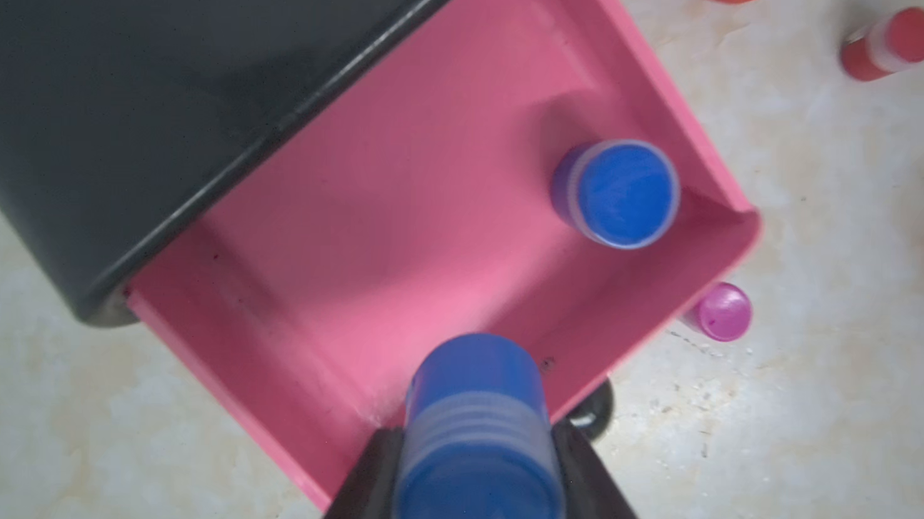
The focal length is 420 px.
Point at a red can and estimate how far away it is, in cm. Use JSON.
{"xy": [898, 41], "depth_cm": 24.9}
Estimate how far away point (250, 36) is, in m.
0.11
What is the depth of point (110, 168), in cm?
11.0
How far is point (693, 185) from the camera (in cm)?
15.3
